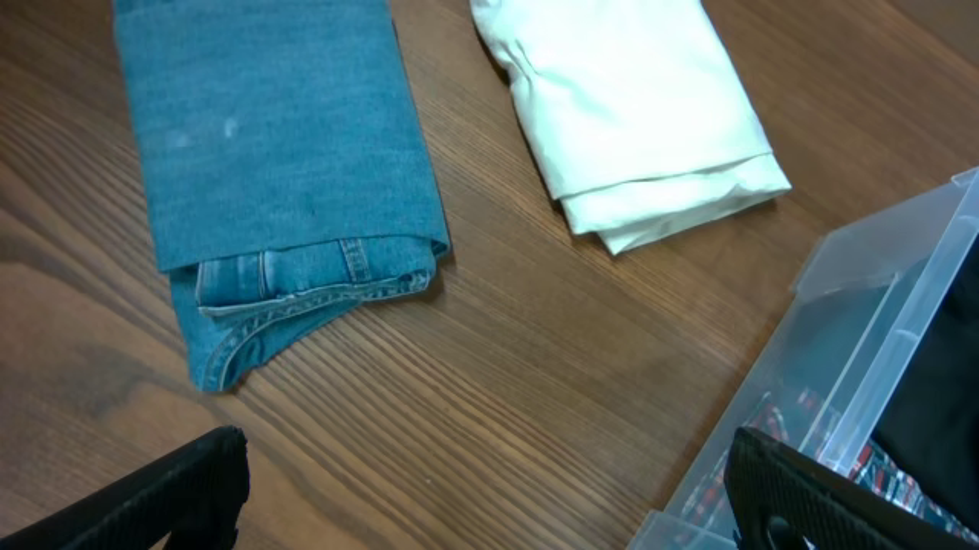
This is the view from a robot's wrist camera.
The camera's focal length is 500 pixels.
Does the jeans near (294, 203) appear on the left or right relative to the tool tip?
Answer: left
How far is the cream garment near (640, 122) from the end effector fingertips (centimeters)?
Answer: around 31 centimetres
What is the distance between the camera and the jeans near (294, 203) (centimeters)?
Answer: around 30 centimetres
